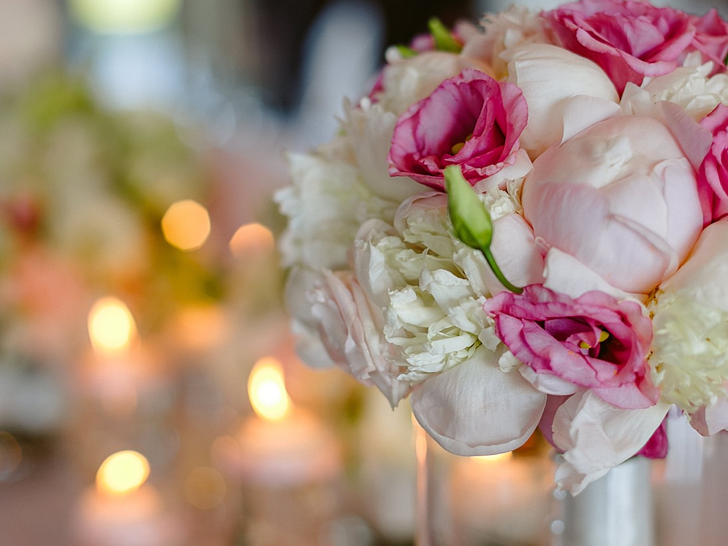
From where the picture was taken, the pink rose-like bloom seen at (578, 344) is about 0.470 m away.
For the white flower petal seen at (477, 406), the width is 0.057 m.
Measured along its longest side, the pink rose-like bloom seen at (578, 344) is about 0.079 m.
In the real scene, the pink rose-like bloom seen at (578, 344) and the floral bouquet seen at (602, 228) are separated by 0.049 m, point to point.
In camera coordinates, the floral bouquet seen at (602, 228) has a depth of 0.461 m.
